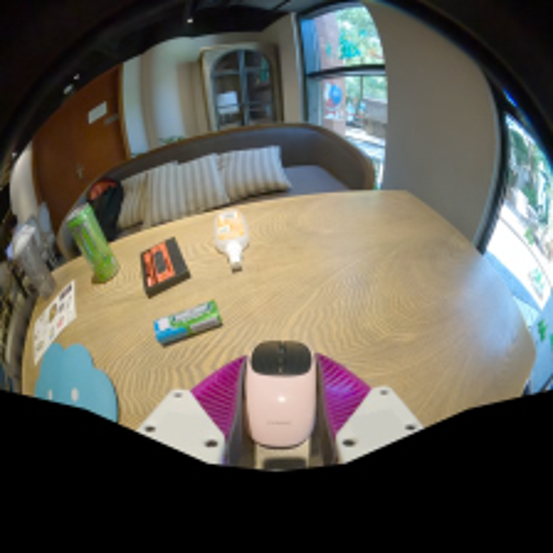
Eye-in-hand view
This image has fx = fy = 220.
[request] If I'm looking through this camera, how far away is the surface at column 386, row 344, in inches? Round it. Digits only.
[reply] 8
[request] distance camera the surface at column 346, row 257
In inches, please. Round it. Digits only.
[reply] 13
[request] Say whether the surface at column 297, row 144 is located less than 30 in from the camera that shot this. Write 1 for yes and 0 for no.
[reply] 0
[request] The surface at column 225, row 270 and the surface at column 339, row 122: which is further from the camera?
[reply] surface at column 339, row 122
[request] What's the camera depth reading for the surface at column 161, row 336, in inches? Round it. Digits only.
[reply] 9
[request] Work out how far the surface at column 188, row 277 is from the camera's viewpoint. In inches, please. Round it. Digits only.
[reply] 12
